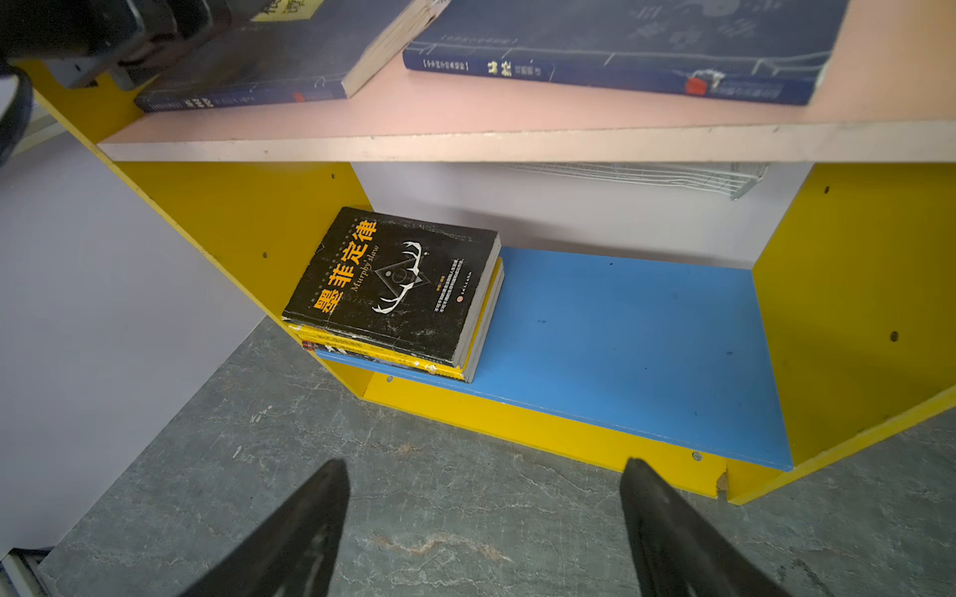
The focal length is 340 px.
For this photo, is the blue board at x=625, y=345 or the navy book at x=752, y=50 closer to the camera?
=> navy book
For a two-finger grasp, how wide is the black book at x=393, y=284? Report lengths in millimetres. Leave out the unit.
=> 151
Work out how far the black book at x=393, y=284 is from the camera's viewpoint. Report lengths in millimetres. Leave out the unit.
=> 361
